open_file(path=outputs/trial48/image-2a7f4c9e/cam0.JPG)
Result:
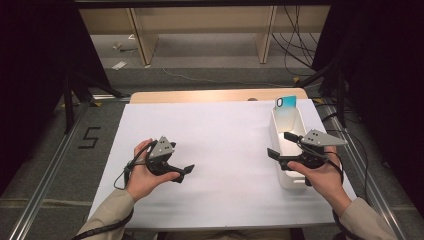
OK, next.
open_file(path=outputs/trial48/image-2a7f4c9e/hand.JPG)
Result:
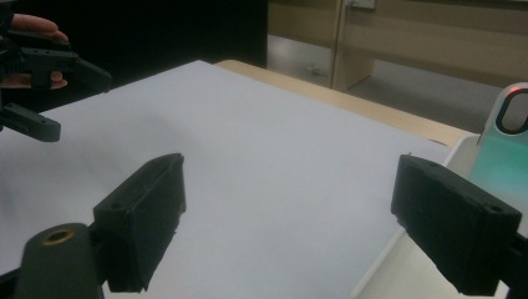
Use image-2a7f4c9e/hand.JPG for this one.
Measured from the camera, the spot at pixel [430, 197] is 8.1 cm away.
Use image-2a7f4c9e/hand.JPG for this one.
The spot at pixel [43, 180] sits 33.6 cm from the camera.
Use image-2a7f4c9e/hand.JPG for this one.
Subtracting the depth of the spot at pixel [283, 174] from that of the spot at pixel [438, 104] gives 149.1 cm.
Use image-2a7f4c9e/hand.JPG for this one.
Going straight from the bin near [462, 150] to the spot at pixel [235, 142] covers 26.6 cm.
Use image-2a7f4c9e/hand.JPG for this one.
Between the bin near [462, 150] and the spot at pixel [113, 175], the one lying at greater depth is the spot at pixel [113, 175].
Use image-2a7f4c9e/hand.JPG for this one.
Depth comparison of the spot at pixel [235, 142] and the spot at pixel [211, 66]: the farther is the spot at pixel [211, 66].
